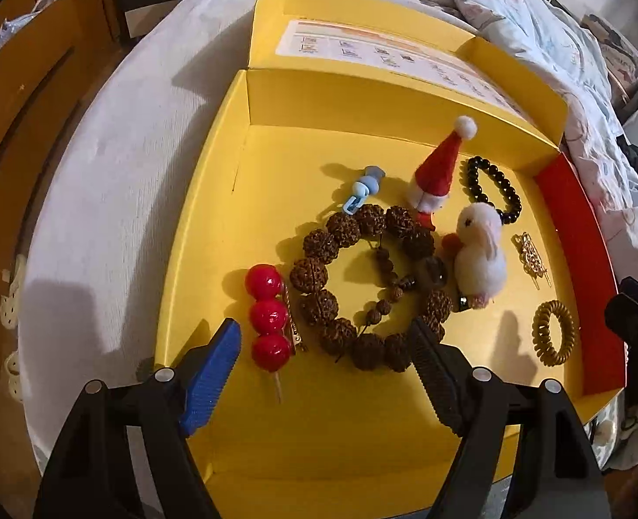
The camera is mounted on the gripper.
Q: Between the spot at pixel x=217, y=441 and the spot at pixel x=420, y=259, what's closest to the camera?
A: The spot at pixel x=217, y=441
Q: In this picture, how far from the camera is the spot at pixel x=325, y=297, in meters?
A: Approximately 0.135 metres
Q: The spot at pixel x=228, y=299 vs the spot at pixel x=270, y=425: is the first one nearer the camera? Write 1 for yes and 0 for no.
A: 0
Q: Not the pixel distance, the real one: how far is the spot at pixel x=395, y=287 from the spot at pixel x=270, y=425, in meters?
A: Approximately 0.104 metres
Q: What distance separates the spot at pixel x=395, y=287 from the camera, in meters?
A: Approximately 0.152 metres
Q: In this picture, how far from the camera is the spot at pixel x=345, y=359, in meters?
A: Approximately 0.138 metres
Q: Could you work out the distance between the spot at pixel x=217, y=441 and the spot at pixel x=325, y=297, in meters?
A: Approximately 0.099 metres
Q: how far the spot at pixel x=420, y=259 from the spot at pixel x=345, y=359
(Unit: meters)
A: Approximately 0.072 metres
